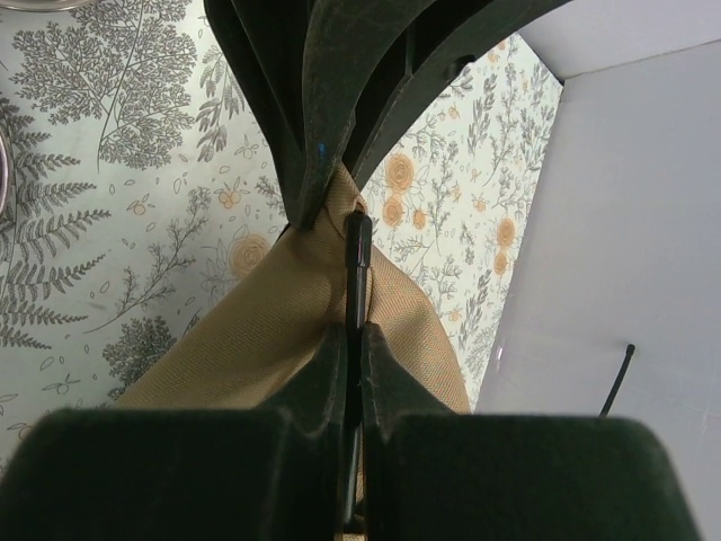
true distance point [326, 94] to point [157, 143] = 257 mm
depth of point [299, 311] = 142 mm
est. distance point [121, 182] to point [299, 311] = 230 mm
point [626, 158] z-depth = 543 mm
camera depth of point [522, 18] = 94 mm
